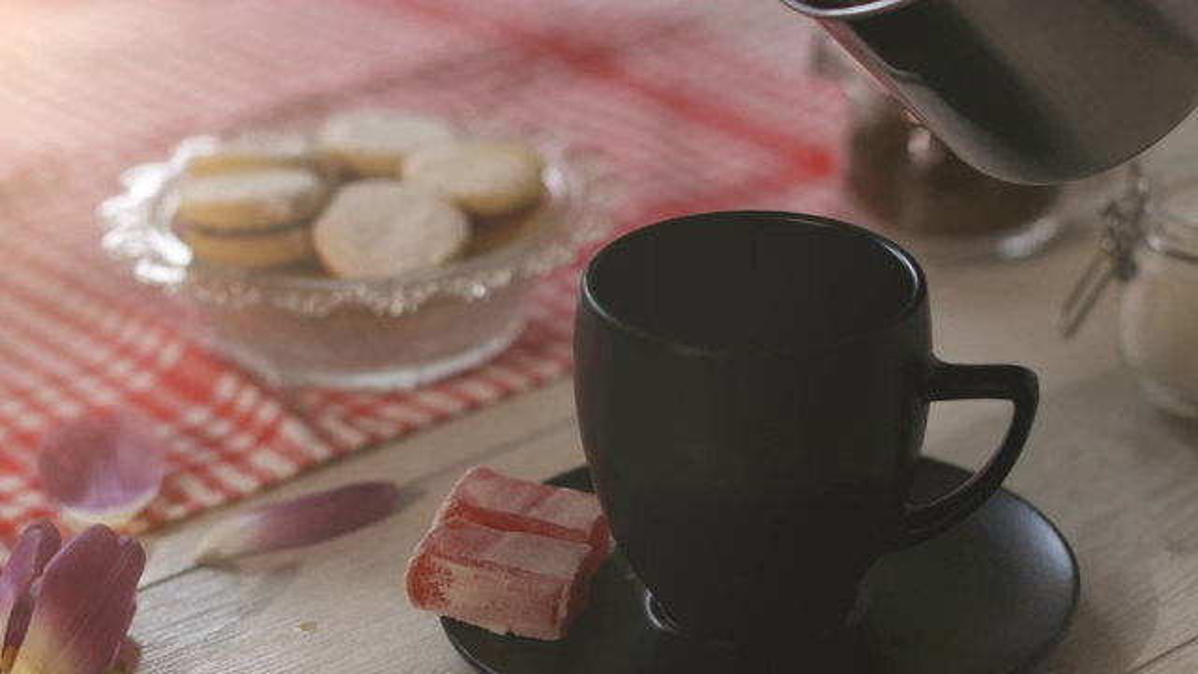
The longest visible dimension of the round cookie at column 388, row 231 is forty-nine millimetres.
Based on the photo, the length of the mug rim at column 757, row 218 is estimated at eighty-two millimetres.
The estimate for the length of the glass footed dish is one hundred fifty-seven millimetres.
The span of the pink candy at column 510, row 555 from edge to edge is forty-three millimetres.
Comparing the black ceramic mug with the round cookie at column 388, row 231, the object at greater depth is the round cookie.
